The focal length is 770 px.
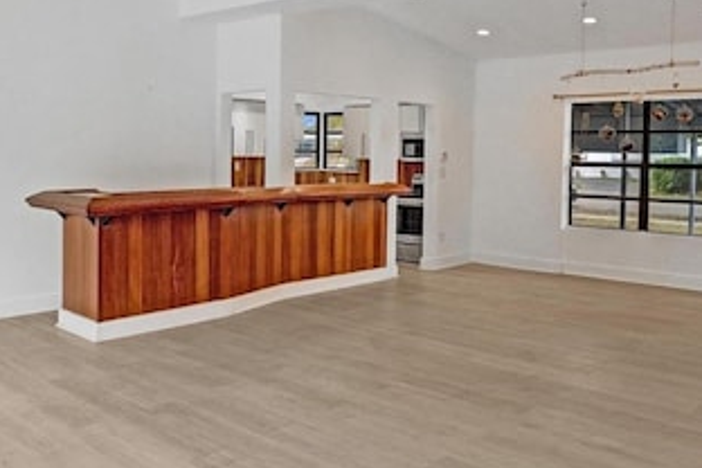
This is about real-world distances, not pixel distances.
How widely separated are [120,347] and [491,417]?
259cm

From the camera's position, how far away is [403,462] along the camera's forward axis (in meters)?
3.58

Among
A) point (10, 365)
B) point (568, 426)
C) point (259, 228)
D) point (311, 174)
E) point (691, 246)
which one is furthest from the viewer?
point (311, 174)

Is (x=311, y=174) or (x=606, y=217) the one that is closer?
(x=606, y=217)

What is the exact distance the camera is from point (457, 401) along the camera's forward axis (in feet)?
14.4

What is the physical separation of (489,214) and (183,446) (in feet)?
21.0

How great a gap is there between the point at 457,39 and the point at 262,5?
3.26m

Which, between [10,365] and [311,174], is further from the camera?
[311,174]

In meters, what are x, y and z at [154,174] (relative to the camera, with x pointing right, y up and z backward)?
(-1.82, 0.56, -7.06)

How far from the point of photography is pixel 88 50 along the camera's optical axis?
254 inches

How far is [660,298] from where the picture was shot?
7.52m

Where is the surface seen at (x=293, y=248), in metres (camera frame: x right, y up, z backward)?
(-0.53, -0.12, -7.12)

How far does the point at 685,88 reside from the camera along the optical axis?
25.4 ft

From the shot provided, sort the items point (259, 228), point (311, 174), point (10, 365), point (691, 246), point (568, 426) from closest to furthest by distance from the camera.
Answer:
point (568, 426) → point (10, 365) → point (259, 228) → point (691, 246) → point (311, 174)

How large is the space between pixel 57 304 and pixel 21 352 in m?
1.38

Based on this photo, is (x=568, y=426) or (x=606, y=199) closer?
(x=568, y=426)

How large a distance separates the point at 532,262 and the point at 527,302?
203 centimetres

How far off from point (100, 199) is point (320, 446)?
8.32 ft

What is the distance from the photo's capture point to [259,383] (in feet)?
15.2

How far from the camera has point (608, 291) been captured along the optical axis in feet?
25.7

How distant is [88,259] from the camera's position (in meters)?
5.51

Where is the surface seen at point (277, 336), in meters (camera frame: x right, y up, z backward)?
(-0.53, -0.73, -5.73)

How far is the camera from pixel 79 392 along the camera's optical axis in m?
4.41
